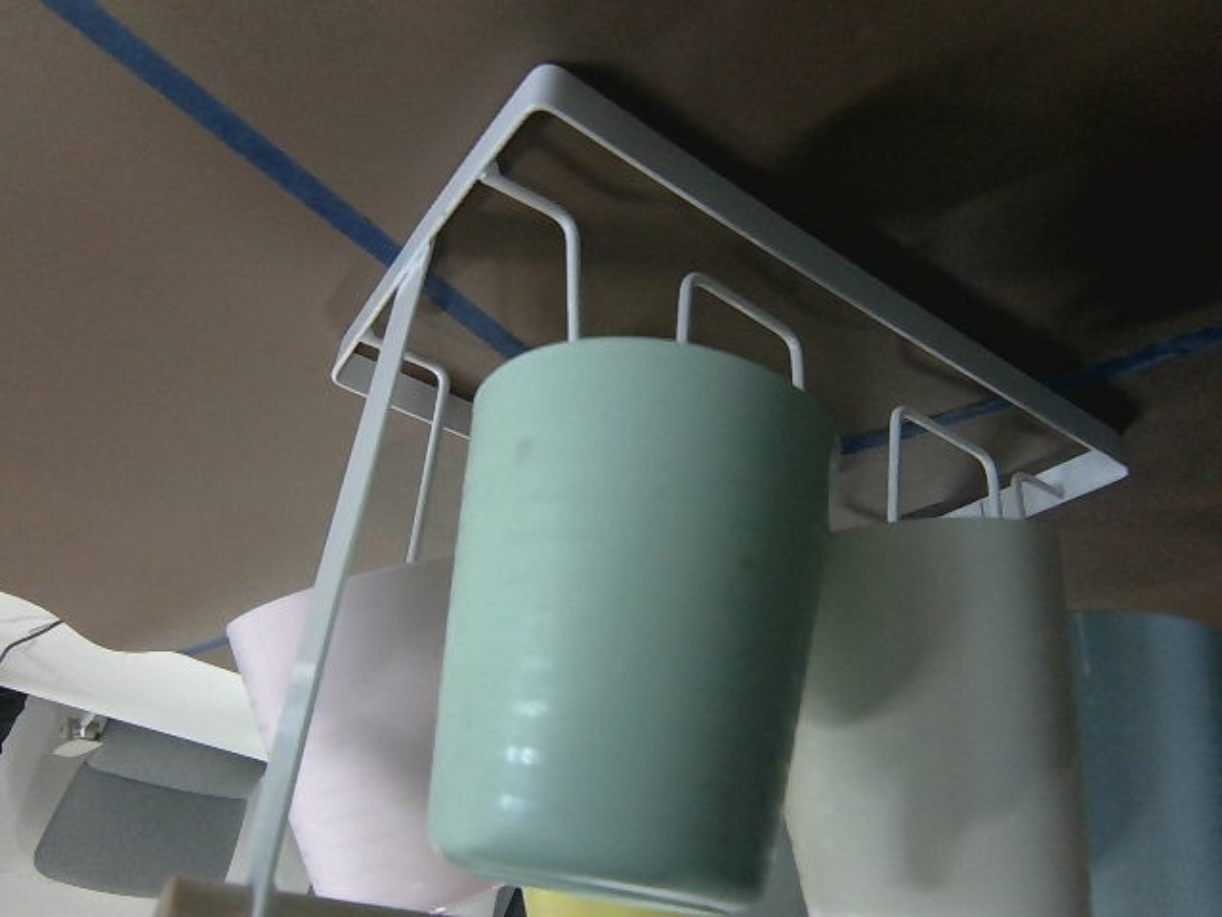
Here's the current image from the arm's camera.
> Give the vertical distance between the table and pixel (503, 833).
156 mm.
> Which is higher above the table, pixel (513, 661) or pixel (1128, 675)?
Pixel (513, 661).
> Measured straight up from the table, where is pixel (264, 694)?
114 mm.
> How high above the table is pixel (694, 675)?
133 mm.
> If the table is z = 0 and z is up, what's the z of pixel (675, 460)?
101 mm.
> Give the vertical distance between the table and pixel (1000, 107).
0 mm.
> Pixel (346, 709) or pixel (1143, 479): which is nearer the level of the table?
Pixel (1143, 479).
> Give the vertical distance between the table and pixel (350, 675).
112 mm.
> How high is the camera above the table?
178 mm.
